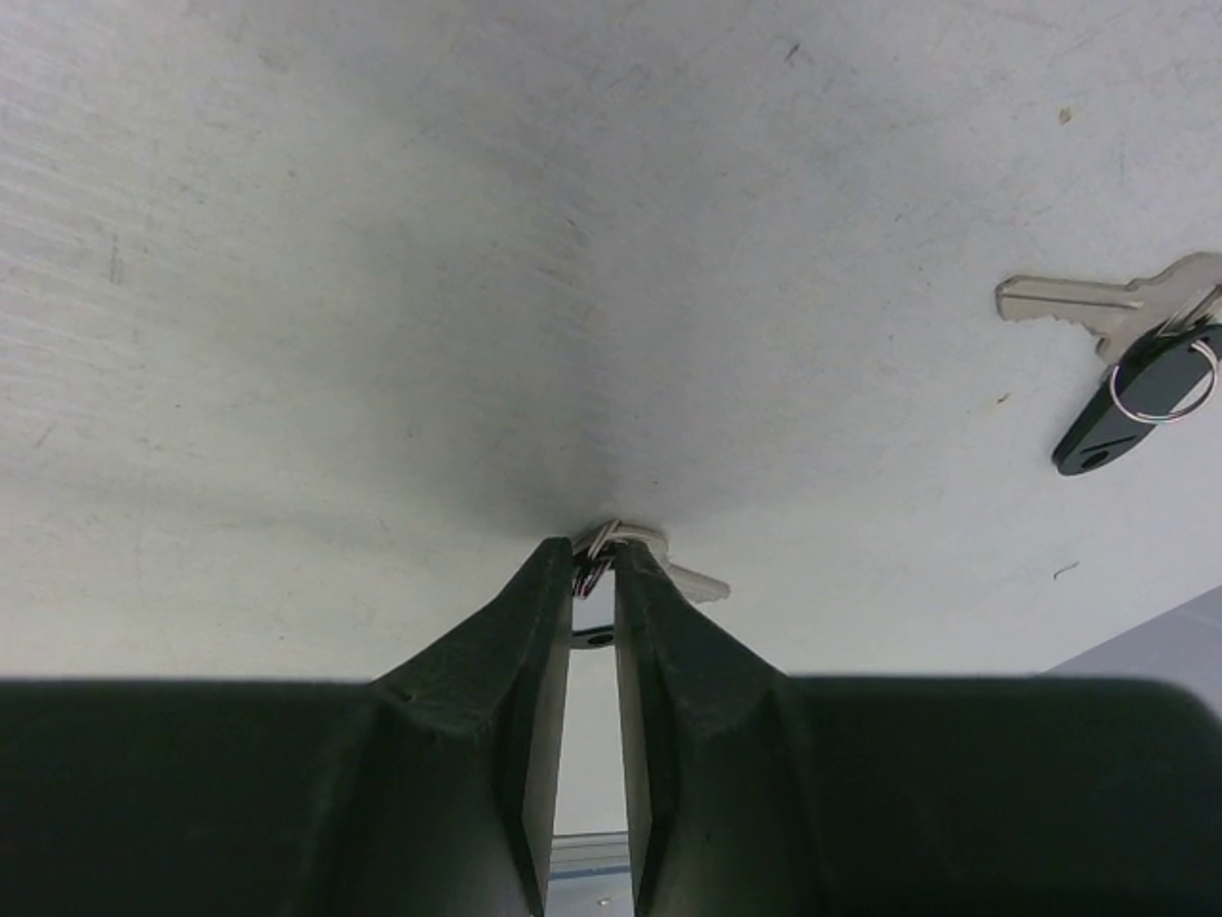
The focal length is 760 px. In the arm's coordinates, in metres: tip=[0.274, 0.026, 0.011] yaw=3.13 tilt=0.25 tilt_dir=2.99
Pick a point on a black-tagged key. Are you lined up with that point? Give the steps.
Black-tagged key: pixel (1159, 371)
Where the gripper would land: (586, 529)
Gap right in the image ≈ 0.116 m
Gap up in the image ≈ 0.024 m
Image right, in the arm's axes = (cos(yaw), sin(yaw)) = (cos(3.13), sin(3.13)) = (-1.000, 0.012)
Image up, in the arm's axes = (-sin(yaw), cos(yaw)) = (-0.012, -1.000)
Move = gap right × image right + gap up × image up = 0.116 × (-1.000, 0.012) + 0.024 × (-0.012, -1.000) = (-0.116, -0.023) m
New position = tip + move = (0.274, 0.026) + (-0.116, -0.023) = (0.158, 0.003) m
Distance to move = √((-0.116)² + (-0.023)²) = 0.118 m
Lined up (within 0.02 m)? 0.118 ≥ 0.02, so no
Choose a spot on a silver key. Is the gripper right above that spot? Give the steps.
Silver key: pixel (1180, 297)
Where the gripper would land: (586, 529)
Gap right in the image ≈ 0.113 m
Gap up in the image ≈ 0.040 m
Image right, in the arm's axes = (cos(yaw), sin(yaw)) = (cos(3.13), sin(3.13)) = (-1.000, 0.012)
Image up, in the arm's axes = (-sin(yaw), cos(yaw)) = (-0.012, -1.000)
Move = gap right × image right + gap up × image up = 0.113 × (-1.000, 0.012) + 0.040 × (-0.012, -1.000) = (-0.113, -0.039) m
New position = tip + move = (0.274, 0.026) + (-0.113, -0.039) = (0.161, -0.013) m
Distance to move = √((-0.113)² + (-0.039)²) = 0.120 m
Lined up (within 0.02 m)? 0.120 ≥ 0.02, so no
